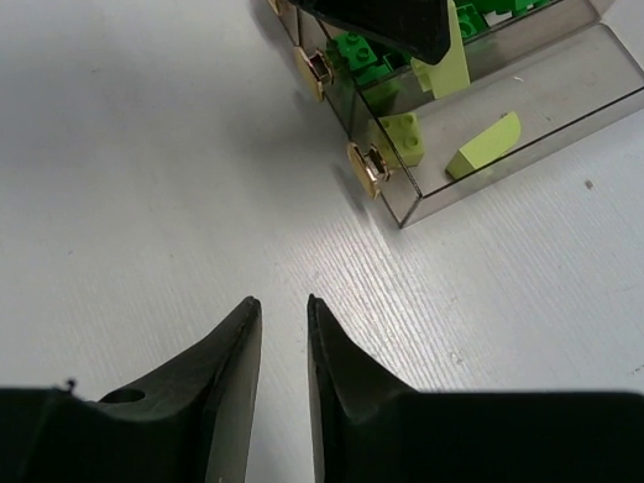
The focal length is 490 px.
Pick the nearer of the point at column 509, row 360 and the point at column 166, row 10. The point at column 509, row 360.
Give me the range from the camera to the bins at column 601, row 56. About 377 millimeters.
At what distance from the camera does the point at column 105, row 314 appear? About 320 millimeters.
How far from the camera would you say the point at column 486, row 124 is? About 361 millimeters.
